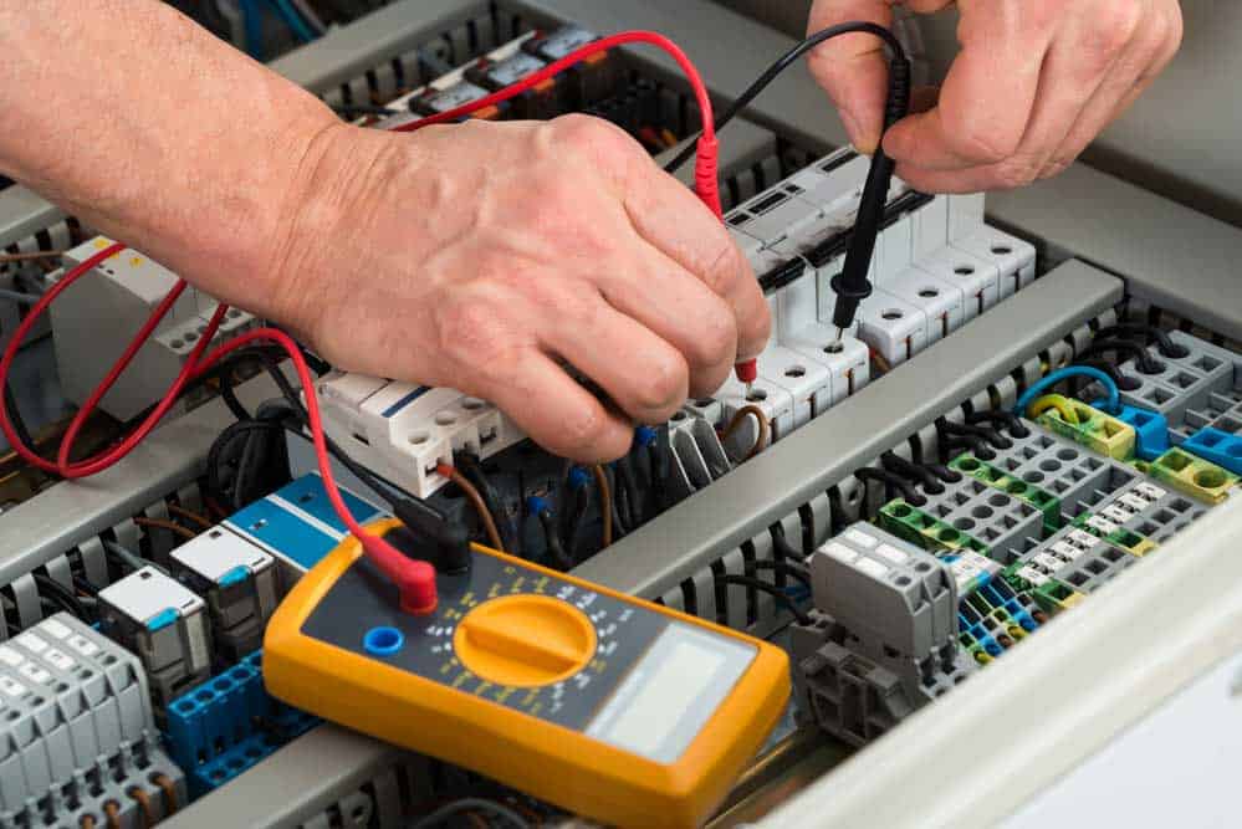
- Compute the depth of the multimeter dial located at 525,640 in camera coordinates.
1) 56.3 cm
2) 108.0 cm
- 2
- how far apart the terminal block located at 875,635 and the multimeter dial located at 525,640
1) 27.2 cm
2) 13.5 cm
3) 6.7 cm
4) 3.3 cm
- 2
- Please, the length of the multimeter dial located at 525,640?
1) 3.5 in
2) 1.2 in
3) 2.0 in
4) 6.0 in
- 3
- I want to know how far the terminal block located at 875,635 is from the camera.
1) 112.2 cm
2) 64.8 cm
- 1
